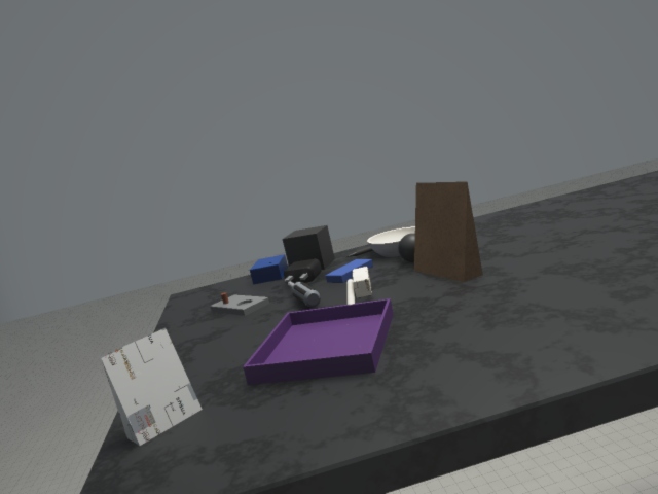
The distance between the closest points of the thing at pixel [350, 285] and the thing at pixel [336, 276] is 0.02 metres.
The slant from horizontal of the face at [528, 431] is 90°.
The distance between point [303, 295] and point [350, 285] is 0.06 metres.
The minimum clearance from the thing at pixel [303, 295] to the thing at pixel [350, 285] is 0.03 metres.
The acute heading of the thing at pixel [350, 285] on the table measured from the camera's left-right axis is 88°.
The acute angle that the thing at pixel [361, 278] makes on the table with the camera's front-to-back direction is 5°.
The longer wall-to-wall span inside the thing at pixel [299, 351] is 0.12 metres.
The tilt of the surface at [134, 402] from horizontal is 72°.
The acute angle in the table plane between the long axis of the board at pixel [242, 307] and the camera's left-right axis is 43°.
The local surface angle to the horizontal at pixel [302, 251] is 90°.
